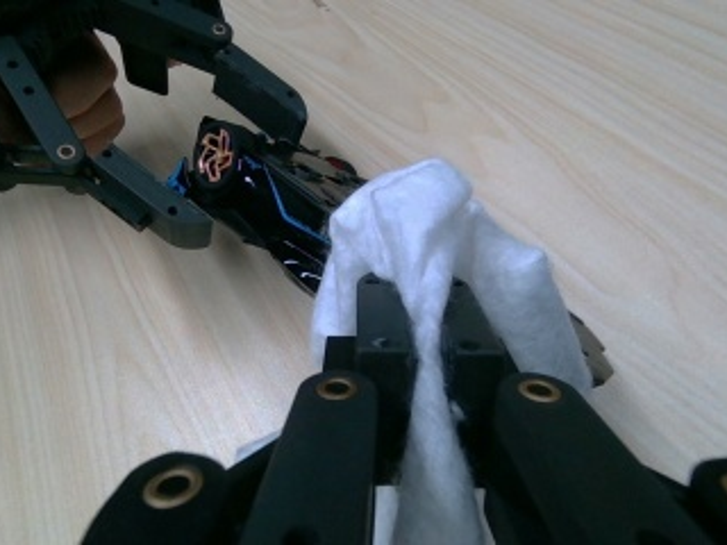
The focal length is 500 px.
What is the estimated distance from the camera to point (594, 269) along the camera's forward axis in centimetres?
17.6

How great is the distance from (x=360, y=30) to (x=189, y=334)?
207 mm

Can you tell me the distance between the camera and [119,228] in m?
0.244

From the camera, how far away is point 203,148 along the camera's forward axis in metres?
0.168

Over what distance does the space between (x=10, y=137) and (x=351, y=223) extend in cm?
13.1

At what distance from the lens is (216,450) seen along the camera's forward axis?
0.169 meters

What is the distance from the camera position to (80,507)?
16.8cm

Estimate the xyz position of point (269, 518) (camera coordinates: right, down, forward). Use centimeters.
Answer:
(-0.9, 2.4, 4.8)

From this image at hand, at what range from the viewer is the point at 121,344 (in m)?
0.203

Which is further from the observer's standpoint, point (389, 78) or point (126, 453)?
point (389, 78)

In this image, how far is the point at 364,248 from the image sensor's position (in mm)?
99

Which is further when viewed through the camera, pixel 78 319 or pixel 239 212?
pixel 78 319

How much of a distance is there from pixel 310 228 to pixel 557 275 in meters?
0.089

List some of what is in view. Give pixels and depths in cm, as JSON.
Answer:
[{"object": "white wipe", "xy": [435, 273], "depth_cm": 9.1}]

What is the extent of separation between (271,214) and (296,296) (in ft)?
0.142

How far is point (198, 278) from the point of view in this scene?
214mm

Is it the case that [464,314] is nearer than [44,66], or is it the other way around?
[464,314]

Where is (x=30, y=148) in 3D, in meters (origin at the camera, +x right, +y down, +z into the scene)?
(-0.106, -0.039, 0.154)
